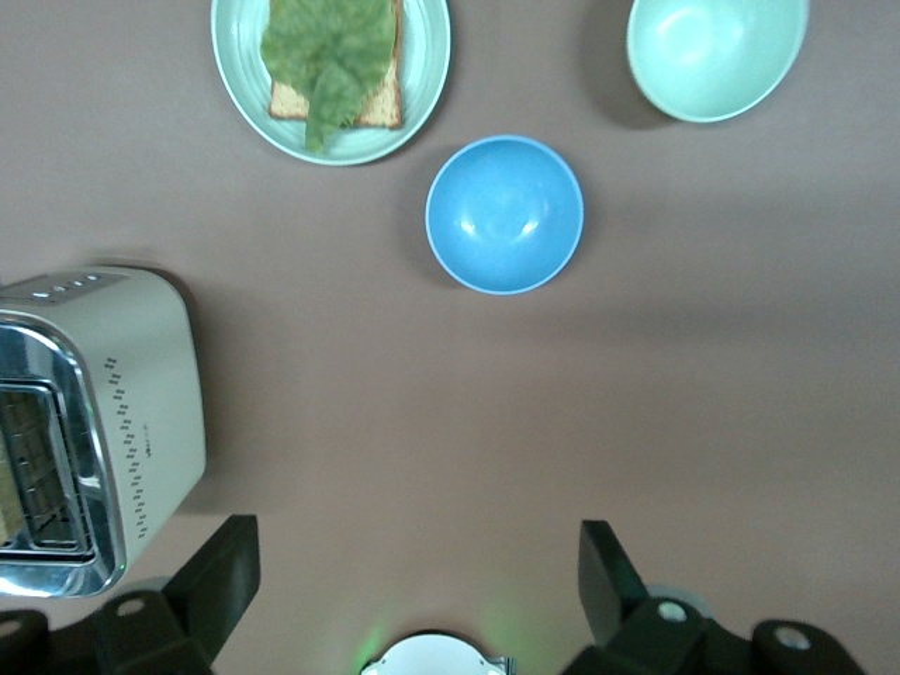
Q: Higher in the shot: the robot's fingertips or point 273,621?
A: The robot's fingertips are higher in the shot.
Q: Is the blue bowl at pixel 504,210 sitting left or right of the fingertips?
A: The side of the gripper that the blue bowl at pixel 504,210 is on is the right.
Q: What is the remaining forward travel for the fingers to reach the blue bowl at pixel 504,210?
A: Ignoring sideways offset, the blue bowl at pixel 504,210 is ahead of the fingertips along the tool axis by 36.4 centimeters.
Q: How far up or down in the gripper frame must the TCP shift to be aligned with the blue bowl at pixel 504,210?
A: The gripper's vertical error to the blue bowl at pixel 504,210, expressed in its own frame, is 15.6 centimeters up.
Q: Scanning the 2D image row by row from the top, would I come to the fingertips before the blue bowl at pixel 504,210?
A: No.
